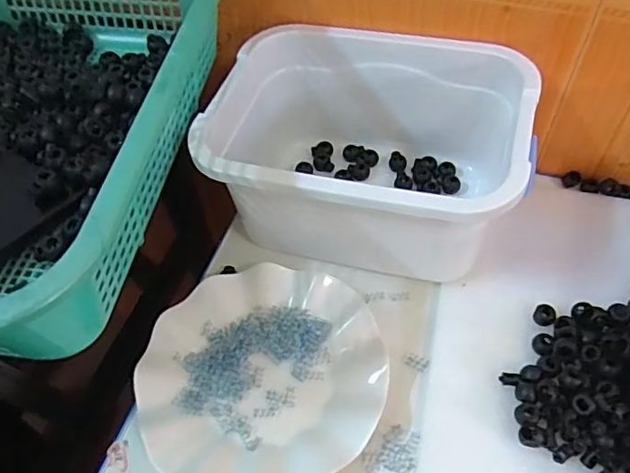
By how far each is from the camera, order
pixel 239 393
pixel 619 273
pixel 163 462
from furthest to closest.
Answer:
pixel 619 273 → pixel 239 393 → pixel 163 462

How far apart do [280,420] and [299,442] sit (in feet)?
0.075

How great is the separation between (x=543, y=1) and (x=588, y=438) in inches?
12.97

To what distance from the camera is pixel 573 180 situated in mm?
531

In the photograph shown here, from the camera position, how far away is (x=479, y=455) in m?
0.367

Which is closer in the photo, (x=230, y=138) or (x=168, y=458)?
(x=168, y=458)

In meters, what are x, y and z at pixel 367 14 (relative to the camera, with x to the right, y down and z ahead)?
(0.046, -0.190, 0.478)

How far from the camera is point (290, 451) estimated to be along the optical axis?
14.71 inches

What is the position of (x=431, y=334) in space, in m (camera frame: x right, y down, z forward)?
(0.096, 0.081, 0.434)

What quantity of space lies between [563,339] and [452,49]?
0.832ft

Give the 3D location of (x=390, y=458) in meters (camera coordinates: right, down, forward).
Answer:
(0.055, 0.160, 0.374)

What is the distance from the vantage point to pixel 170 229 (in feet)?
2.119

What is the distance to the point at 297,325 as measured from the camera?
435mm

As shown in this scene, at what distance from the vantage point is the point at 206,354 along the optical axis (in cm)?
42.3

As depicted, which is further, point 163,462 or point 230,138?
point 230,138

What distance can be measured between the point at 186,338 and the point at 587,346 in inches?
12.21

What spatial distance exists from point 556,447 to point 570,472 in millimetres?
18

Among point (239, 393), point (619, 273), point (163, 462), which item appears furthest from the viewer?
point (619, 273)

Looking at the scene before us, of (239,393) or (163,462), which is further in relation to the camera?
(239,393)

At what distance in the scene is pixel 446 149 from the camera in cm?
52.8

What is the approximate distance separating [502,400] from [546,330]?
0.235ft

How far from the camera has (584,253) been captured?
471mm

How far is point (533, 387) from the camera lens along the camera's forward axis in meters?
0.380
